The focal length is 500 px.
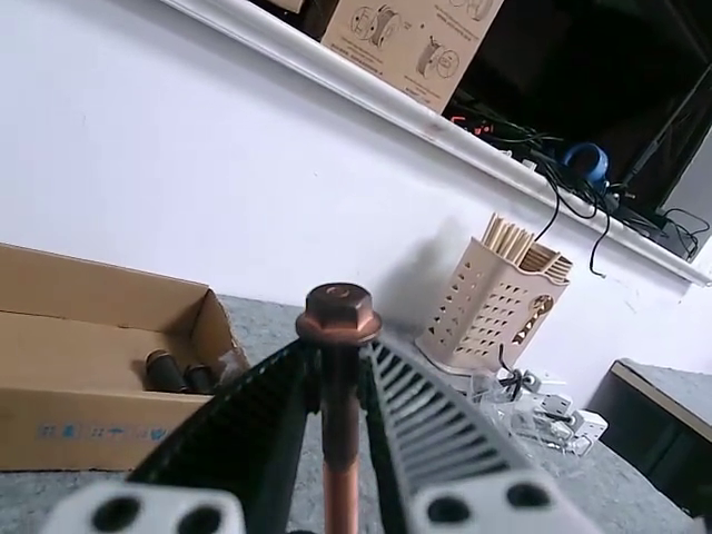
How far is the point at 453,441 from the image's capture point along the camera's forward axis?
9.2 cm

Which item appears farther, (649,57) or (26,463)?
(649,57)

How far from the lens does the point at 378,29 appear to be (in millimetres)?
534

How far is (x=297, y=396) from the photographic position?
0.354ft

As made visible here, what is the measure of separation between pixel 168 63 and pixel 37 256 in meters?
0.19

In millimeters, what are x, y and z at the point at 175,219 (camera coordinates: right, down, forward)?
(-172, -45, 474)

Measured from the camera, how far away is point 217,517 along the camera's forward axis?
0.07 m

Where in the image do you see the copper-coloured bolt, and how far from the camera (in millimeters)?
[339, 446], 133 millimeters

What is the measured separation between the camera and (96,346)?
363 mm

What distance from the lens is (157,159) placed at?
1.450ft

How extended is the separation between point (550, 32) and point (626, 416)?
31.97 inches

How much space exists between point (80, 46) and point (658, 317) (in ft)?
3.65

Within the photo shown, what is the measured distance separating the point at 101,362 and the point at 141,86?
222 mm

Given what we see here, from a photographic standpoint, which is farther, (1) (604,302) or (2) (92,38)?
(1) (604,302)

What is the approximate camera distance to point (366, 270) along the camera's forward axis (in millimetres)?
630

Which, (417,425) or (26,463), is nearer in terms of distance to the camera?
(417,425)

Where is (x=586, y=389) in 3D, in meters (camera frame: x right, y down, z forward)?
(0.460, 0.245, 1.013)

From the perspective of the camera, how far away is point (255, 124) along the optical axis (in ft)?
1.55
